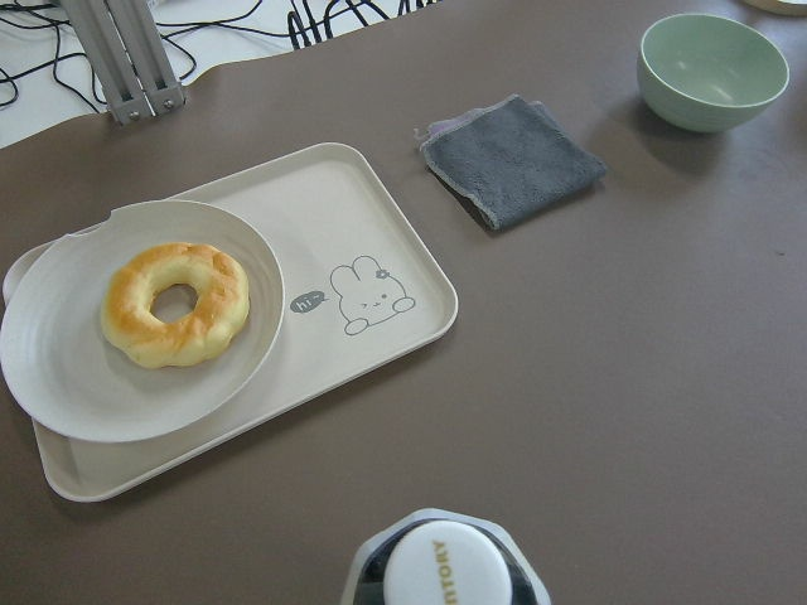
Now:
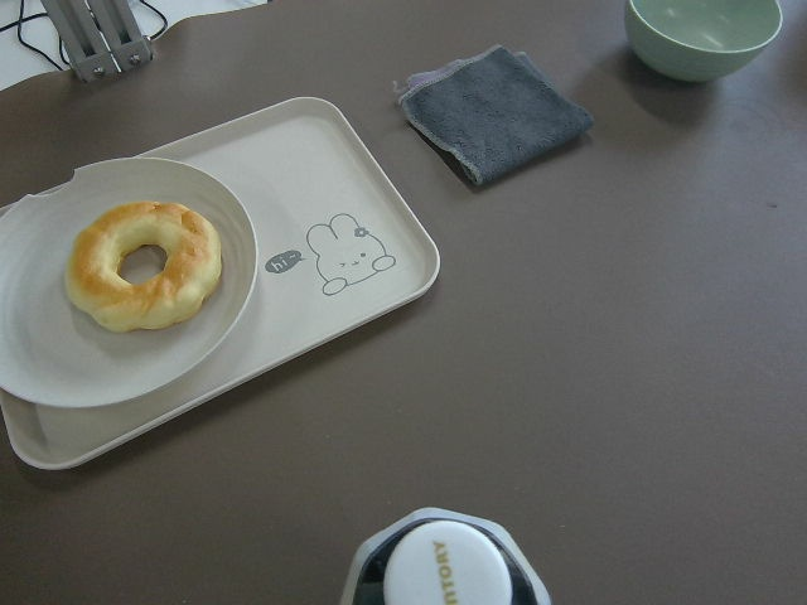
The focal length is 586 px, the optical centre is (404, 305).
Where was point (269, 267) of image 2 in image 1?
[293, 307]
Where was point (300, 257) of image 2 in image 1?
[324, 298]
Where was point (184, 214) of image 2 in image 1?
[215, 256]
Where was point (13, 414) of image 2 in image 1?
[47, 446]
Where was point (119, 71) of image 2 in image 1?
[153, 114]
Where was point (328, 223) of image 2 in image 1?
[351, 265]
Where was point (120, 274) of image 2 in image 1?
[153, 312]
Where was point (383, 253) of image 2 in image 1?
[403, 295]
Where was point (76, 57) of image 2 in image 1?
[113, 101]
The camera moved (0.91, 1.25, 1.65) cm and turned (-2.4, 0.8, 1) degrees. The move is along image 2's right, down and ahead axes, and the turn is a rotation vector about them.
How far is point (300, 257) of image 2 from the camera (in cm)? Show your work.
Same point in image 1: (324, 298)
Lens distortion: small
Corrected for the turn = (324, 298) rotated by (2.4, -0.8, -1) degrees = (315, 275)
Shift in y = 275 - 257 = 18 px
Pixels from centre = 275 - 305 = -30 px
Depth = (focal length * move down - pixels from centre * move ahead) / shift = (586 * 1.25 - (-30) * 1.65) / 18 = (732.5 - (-49.5)) / 18 = 782 / 18 = 43.4 cm
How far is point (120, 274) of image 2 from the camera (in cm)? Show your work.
Same point in image 1: (153, 312)
Lens distortion: small
Corrected for the turn = (153, 312) rotated by (2.4, -0.8, -1) degrees = (143, 292)
Shift in x = 143 - 120 = 23 px
Pixels from centre = 143 - 404 = -261 px
Depth = (focal length * move right - pixels from centre * move ahead) / shift = (586 * 0.91 - (-261) * 1.65) / 23 = (533.26 - (-430.65)) / 23 = 963.91 / 23 = 41.9 cm
